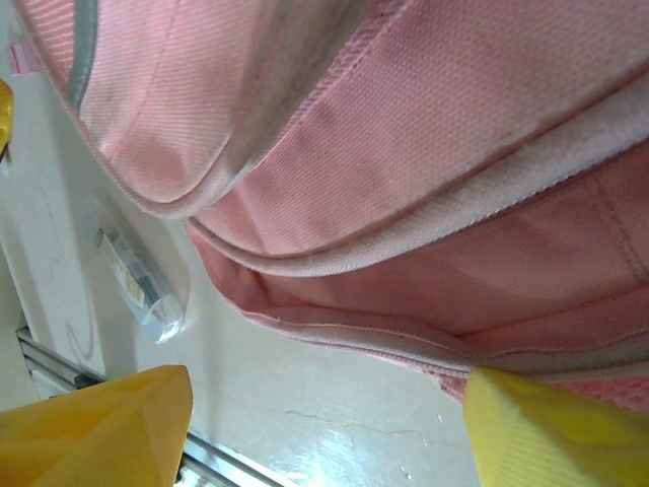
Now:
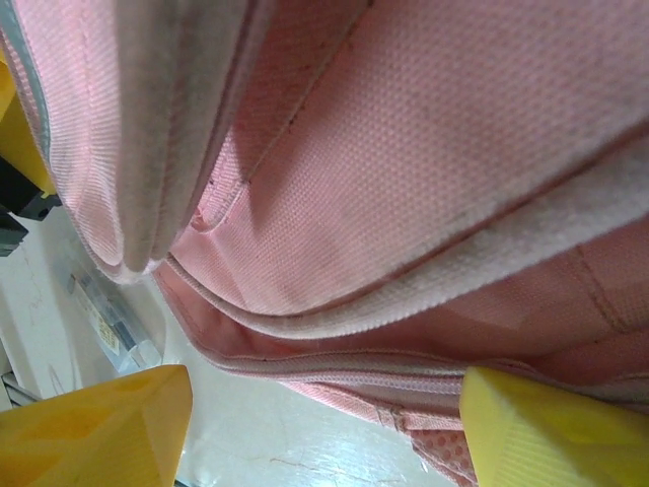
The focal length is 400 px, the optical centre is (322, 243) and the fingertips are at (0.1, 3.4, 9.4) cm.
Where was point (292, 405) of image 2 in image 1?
[312, 356]
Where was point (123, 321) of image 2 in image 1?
[148, 275]
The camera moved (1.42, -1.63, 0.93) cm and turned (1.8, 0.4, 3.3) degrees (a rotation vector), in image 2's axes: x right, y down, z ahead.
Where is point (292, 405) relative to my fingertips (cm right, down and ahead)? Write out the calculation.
Same point in image 1: (312, 356)
Lens distortion: small
Corrected for the turn = (312, 356) rotated by (-1.8, -0.4, -3.3) degrees = (316, 370)
Parallax in y = 370 - 405 = -35 px
Pixels from centre = 370 - 243 = 127 px
Depth = (focal length * move down - pixels from centre * move ahead) / parallax = (400 * (-1.63) - 127 * 0.93) / (-35) = (-652 - 118.11) / (-35) = -770.11 / (-35) = 22.0 cm
Right of the camera = (x - centre x) * depth / focal length = (292 - 322) * 22.0 / 400 = -1.6 cm
Down from the camera = (y - centre y) * depth / focal length = (405 - 243) * 22.0 / 400 = 8.9 cm
Offset = (right, down, depth) - fingertips = (-1.6, 8.9, 22.0) - (0.1, 3.4, 9.4) = (-1.7, 5.5, 12.6) cm
Between the fingers? no
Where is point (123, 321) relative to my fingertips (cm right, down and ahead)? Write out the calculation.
Same point in image 1: (148, 275)
Lens distortion: small
Corrected for the turn = (148, 275) rotated by (-1.8, -0.4, -3.3) degrees = (147, 298)
Parallax in x = 147 - 123 = 24 px
Pixels from centre = 147 - 322 = -175 px
Depth = (focal length * move right - pixels from centre * move ahead) / parallax = (400 * 1.42 - (-175) * 0.93) / 24 = (568 - (-162.75)) / 24 = 730.75 / 24 = 30.4 cm
Right of the camera ≈ -15.3 cm
Down from the camera ≈ 6.0 cm
Offset = (right, down, depth) - fingertips = (-15.3, 6.0, 30.4) - (0.1, 3.4, 9.4) = (-15.4, 2.6, 21.0) cm
Between the fingers? no
